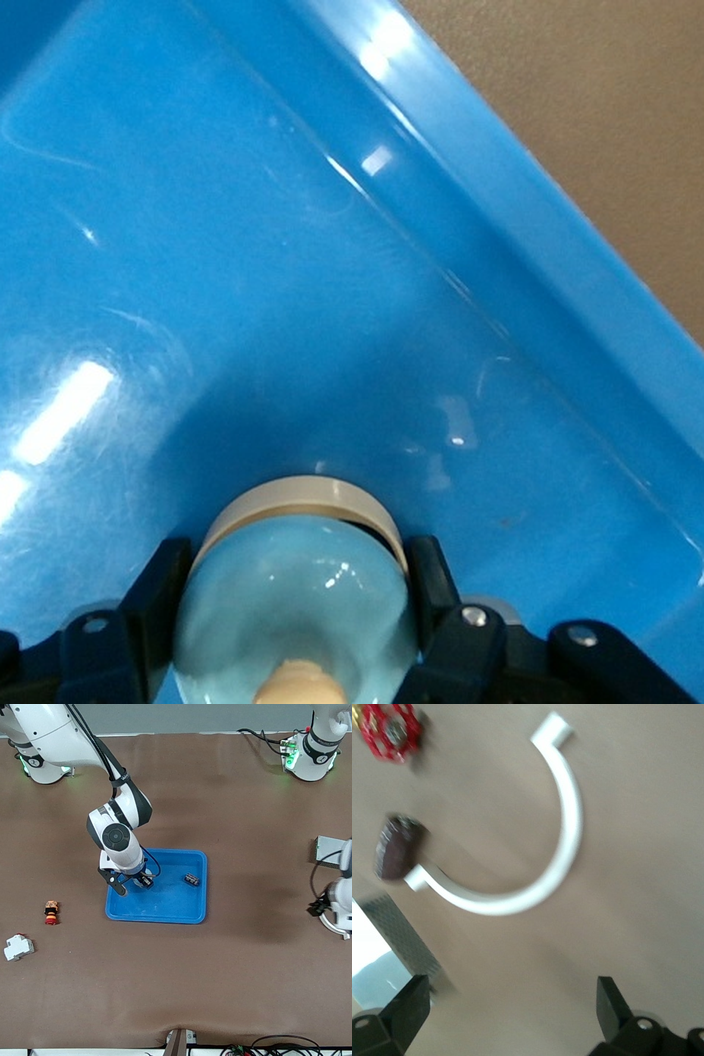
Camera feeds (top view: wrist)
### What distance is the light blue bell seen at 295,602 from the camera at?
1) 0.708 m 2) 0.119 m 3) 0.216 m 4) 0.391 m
2)

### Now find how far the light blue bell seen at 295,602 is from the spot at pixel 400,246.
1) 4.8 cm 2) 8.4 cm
2)

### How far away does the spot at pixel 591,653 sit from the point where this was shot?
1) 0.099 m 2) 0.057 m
1)

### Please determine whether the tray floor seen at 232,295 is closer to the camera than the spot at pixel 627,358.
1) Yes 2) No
2)

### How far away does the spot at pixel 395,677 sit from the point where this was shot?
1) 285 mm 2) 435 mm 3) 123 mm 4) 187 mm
3)

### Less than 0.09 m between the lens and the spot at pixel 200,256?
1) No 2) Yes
1)

